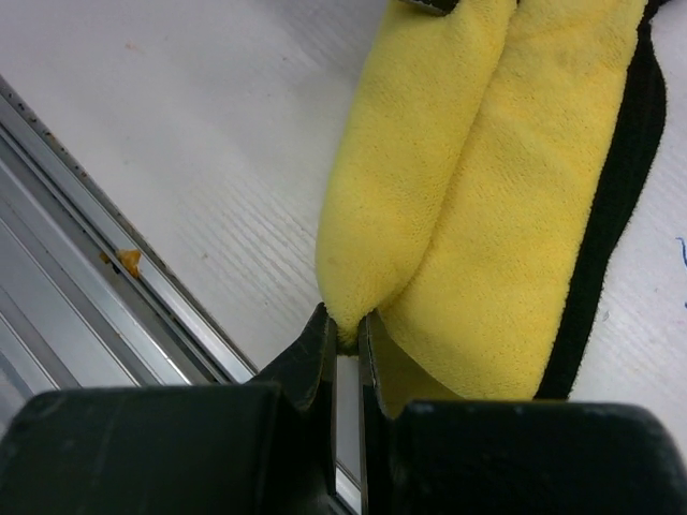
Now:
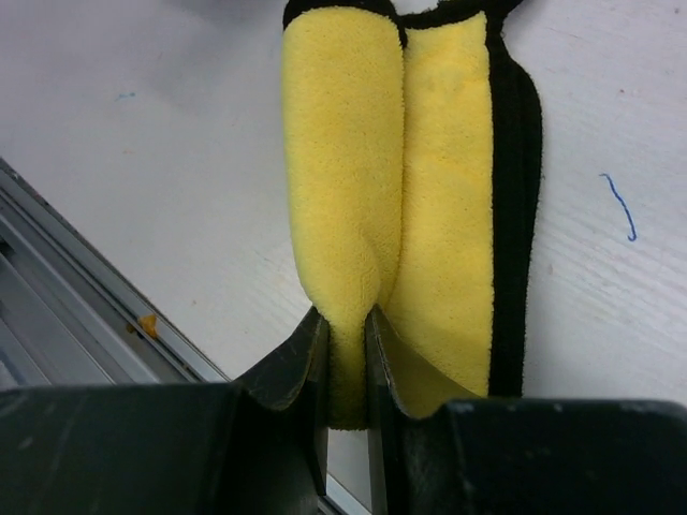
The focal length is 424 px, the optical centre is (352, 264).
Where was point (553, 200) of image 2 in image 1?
[626, 248]
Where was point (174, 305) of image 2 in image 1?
[169, 246]
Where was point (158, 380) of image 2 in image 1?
[141, 328]
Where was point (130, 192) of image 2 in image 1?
[123, 91]
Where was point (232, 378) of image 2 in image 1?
[234, 344]
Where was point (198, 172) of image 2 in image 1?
[223, 94]
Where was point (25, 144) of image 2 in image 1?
out of view
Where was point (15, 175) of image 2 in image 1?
out of view
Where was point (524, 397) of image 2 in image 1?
on the gripper
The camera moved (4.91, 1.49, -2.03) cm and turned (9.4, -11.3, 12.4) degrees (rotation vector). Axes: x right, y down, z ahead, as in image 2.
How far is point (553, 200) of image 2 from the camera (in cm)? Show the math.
Match in image 1: (626, 248)
Lens distortion: small
With the camera's turn undone = (626, 248) rotated by (-9.4, 11.3, -12.4) degrees = (757, 242)
Shift in x = 757 − 553 = 204 px
Pixels from centre = 757 − 352 = 405 px
Depth = (focal length × move right − pixels from centre × move ahead) ÷ shift = (424 × 4.91 − 405 × (-2.03)) ÷ 204 = (2081.84 − (-822.15)) ÷ 204 = 2903.99 ÷ 204 = 14.2 cm
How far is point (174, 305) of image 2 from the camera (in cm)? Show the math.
Match in image 1: (169, 246)
Lens distortion: small
With the camera's turn undone = (169, 246) rotated by (-9.4, 11.3, -12.4) degrees = (267, 344)
Shift in x = 267 − 174 = 93 px
Pixels from centre = 267 − 352 = -85 px
Depth = (focal length × move right − pixels from centre × move ahead) ÷ shift = (424 × 4.91 − (-85) × (-2.03)) ÷ 93 = (2081.84 − 172.55) ÷ 93 = 1909.29 ÷ 93 = 20.5 cm
